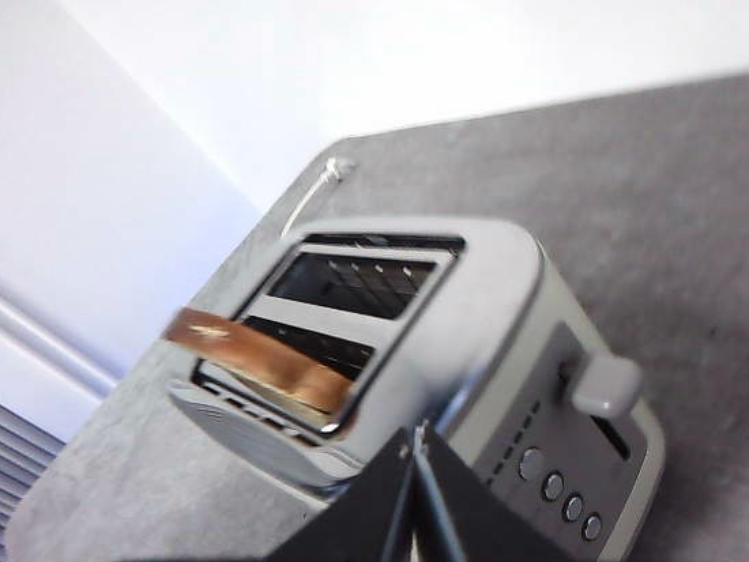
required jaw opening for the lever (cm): 2.5
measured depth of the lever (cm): 24.8
